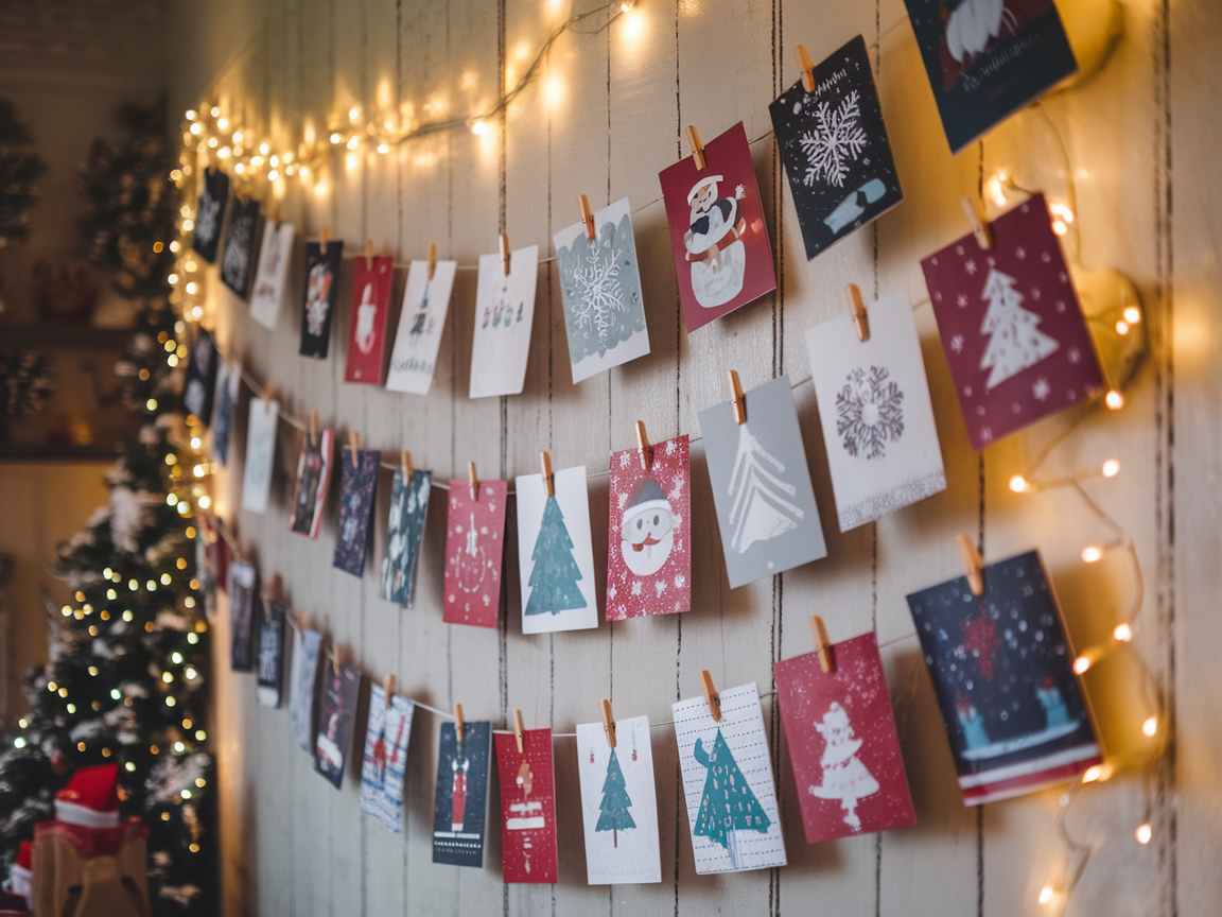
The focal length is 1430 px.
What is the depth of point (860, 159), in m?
1.049
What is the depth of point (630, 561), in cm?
127.2
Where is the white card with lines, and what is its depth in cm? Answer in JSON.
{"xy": [730, 782], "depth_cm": 116.9}
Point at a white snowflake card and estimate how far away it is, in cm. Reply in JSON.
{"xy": [875, 412], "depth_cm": 103.9}
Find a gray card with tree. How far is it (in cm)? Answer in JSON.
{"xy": [762, 485], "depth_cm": 112.8}
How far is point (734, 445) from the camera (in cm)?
115.9
